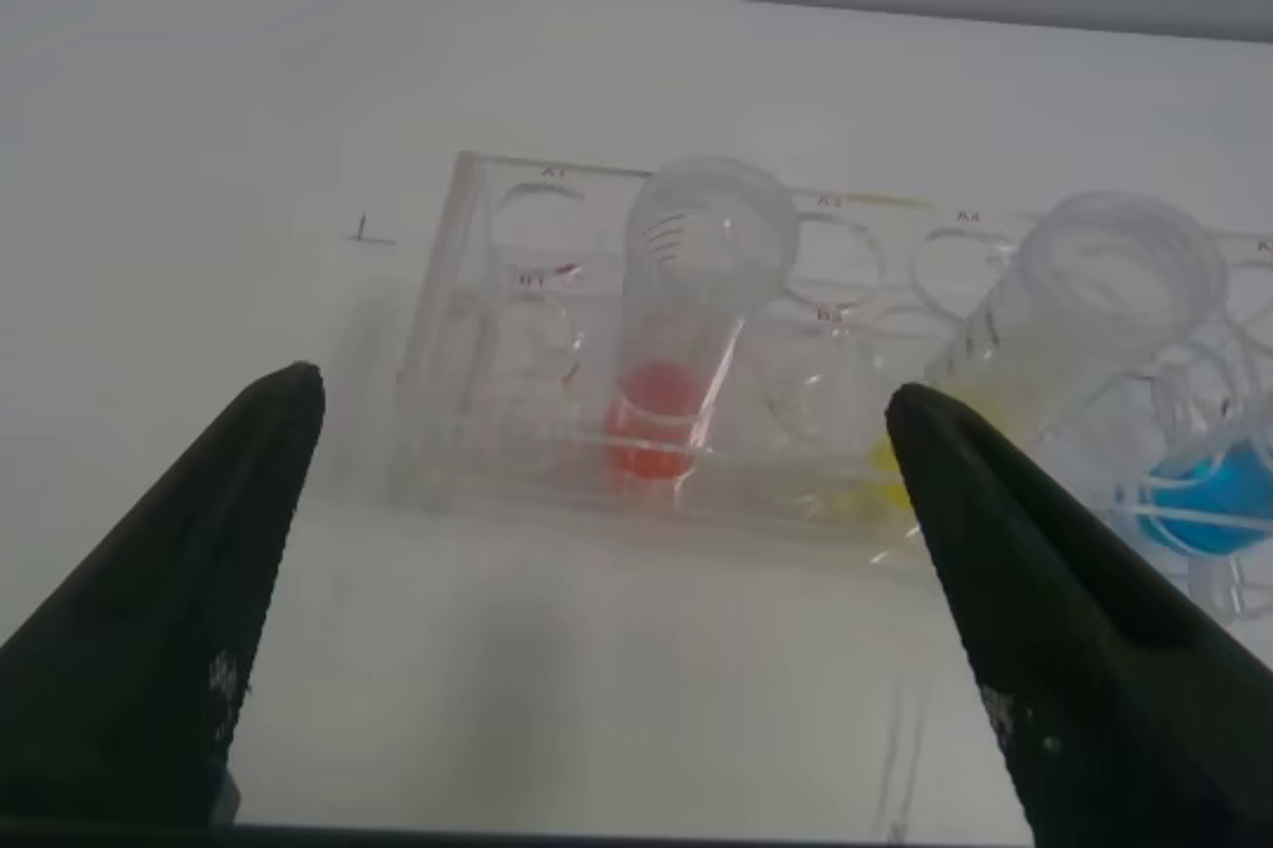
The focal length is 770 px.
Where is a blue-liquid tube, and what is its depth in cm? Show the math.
Location: (1219, 495)
Opposite edges: (1208, 434), (1271, 536)
Span in the image = sqrt((1271 - 1208)^2 + (536 - 434)^2) = 120 px
True span: about 3.0 cm
Depth = focal length * true span / span in the image = 770 * 3.0 / 120 = 19.2 cm
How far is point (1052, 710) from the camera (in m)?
0.08
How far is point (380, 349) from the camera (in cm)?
27.0
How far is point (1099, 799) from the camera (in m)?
0.07
